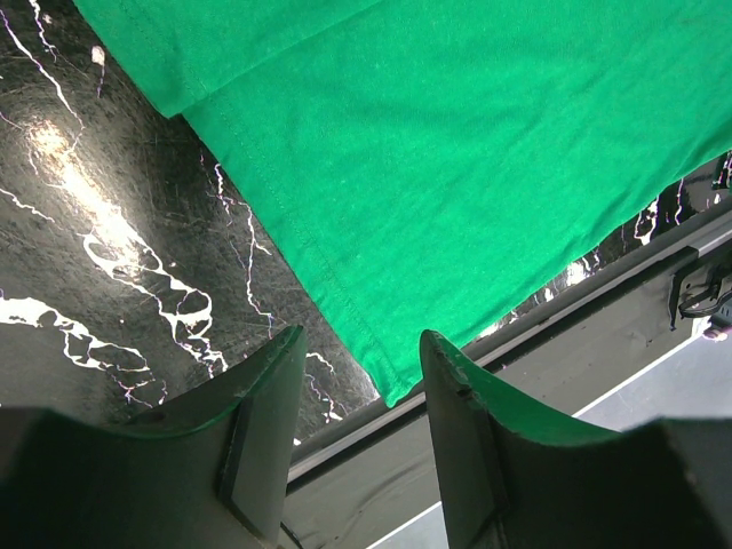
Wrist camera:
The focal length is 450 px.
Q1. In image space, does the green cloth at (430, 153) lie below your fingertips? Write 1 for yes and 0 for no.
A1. 0

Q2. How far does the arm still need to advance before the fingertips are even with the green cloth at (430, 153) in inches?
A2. 5.4

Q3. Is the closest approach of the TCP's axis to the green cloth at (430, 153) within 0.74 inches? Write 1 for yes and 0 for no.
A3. 0

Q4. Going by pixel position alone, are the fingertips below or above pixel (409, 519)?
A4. above

